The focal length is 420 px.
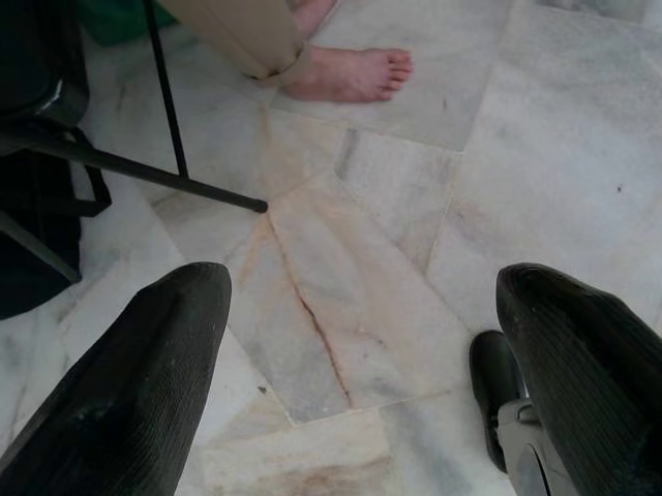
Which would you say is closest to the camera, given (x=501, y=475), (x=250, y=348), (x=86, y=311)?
(x=501, y=475)

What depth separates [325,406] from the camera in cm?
66.9

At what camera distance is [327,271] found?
71.2 centimetres

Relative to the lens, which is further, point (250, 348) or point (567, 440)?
point (250, 348)

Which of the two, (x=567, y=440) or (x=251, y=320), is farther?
(x=251, y=320)

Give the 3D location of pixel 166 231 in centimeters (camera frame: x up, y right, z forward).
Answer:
(2.4, -33.1, 82.0)

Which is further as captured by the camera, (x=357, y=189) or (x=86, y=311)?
(x=86, y=311)

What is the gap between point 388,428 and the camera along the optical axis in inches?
25.31

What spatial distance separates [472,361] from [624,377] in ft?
2.012

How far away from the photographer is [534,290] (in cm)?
8.3

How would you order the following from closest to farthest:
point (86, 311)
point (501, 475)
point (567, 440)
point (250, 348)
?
point (567, 440) → point (501, 475) → point (250, 348) → point (86, 311)

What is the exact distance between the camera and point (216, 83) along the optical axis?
2.813 feet

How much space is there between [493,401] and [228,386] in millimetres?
428

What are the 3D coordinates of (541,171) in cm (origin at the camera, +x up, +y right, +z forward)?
(11.7, 33.1, 66.4)

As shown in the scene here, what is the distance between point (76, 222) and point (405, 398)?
0.740m

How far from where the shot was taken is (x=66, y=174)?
2.911 feet

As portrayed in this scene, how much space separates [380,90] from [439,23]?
16.6 centimetres

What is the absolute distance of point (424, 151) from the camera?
71.5cm

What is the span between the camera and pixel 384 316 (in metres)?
0.676

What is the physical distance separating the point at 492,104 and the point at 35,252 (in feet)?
2.613

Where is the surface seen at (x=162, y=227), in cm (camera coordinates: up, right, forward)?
(3.3, -33.9, 82.5)

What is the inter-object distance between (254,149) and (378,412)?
0.520 metres

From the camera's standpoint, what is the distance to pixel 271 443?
680mm
